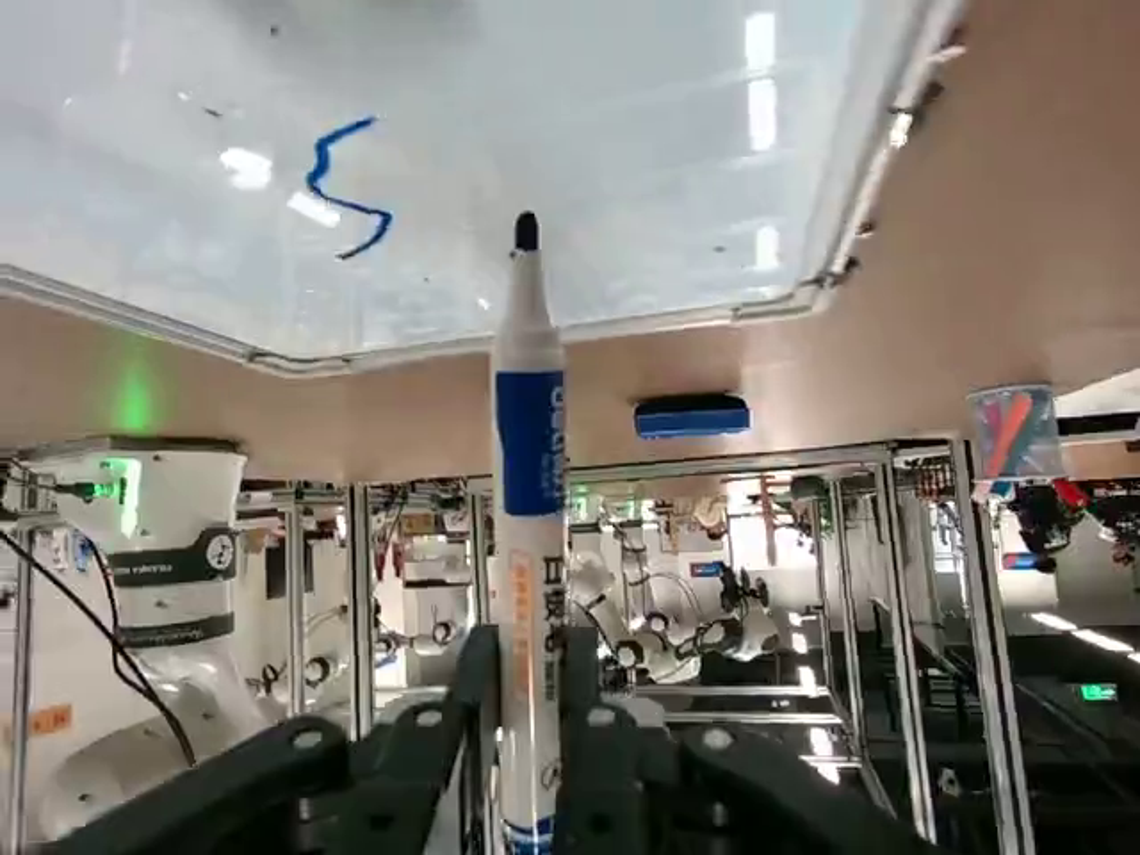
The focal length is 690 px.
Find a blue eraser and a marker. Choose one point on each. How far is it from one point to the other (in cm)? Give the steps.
Blue eraser: pixel (679, 414), depth ≈ 64.6 cm
Marker: pixel (528, 583), depth ≈ 13.7 cm
Difference across the image ≈ 11.9 cm
Depth difference = 64.6 - 13.7 = 50.9 cm
Distance = √(difference across the image² + depth difference²) = √(11.9² + 50.9²) = 52.3 cm
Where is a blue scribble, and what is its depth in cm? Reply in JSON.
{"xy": [339, 134], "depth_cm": 17.0}
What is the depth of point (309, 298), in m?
0.285
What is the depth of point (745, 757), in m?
0.097
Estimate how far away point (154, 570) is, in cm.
70.3
